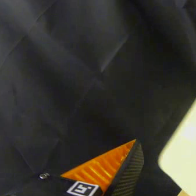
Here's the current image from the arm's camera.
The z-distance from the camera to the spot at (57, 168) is 84.0 centimetres.
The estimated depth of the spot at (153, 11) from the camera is 78.4 centimetres.
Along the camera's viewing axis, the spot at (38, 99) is 82.4 centimetres out.
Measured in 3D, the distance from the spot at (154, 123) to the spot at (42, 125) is 50.9 centimetres.
